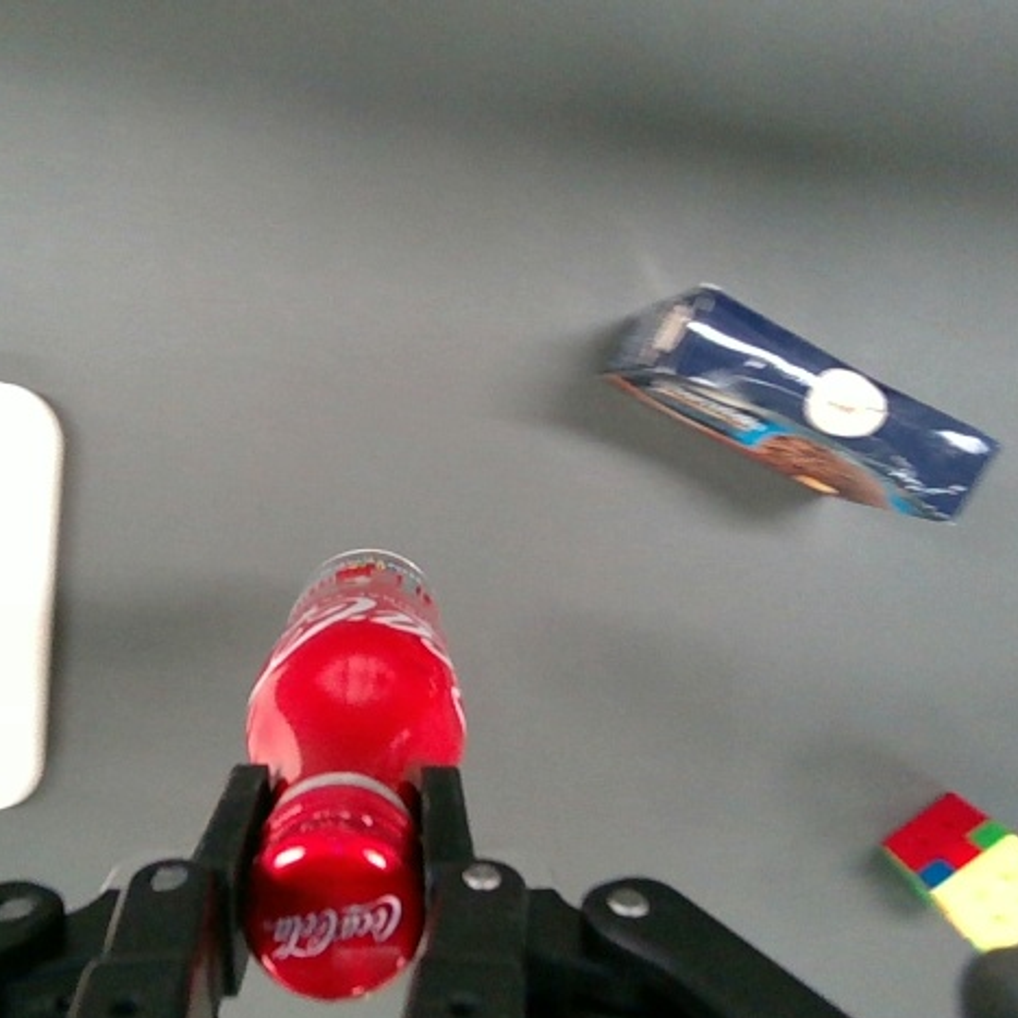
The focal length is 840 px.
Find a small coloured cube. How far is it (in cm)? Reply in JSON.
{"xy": [973, 866], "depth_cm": 47.5}
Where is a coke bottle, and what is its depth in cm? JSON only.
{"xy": [354, 694], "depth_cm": 17.7}
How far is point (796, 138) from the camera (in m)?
0.47
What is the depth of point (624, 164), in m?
0.48
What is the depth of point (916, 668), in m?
0.51
